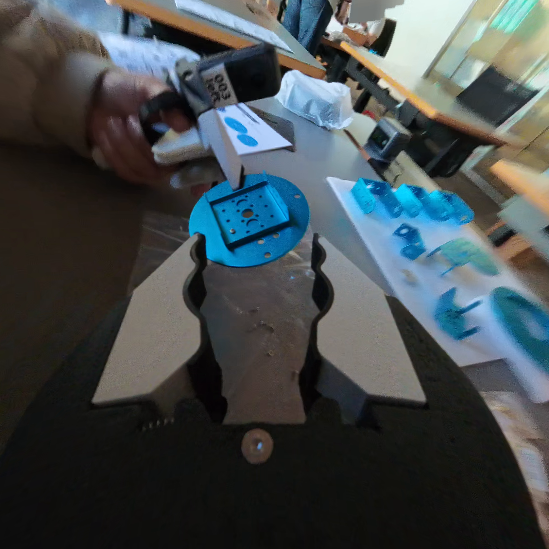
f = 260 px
distance from camera to the spot at pixel column 236, row 186?
a. 180 millimetres b. 104 millimetres c. 535 millimetres d. 310 millimetres

a

How far is the spot at pixel column 494, row 7 from where the picture was taken?
a. 2000 millimetres b. 3511 millimetres

b

Roughly how far is the spot at pixel column 494, row 7 from the spot at pixel column 522, row 110 in the actual scene?
a. 11143 millimetres b. 5799 millimetres c. 3017 millimetres d. 1570 millimetres

d

Distance from camera to the spot at pixel column 522, row 110: does it exceed 2000 millimetres?
a. No b. Yes

b

What's the range from the camera to the spot at pixel column 382, row 235?
a. 699 millimetres b. 206 millimetres c. 380 millimetres d. 1287 millimetres

c

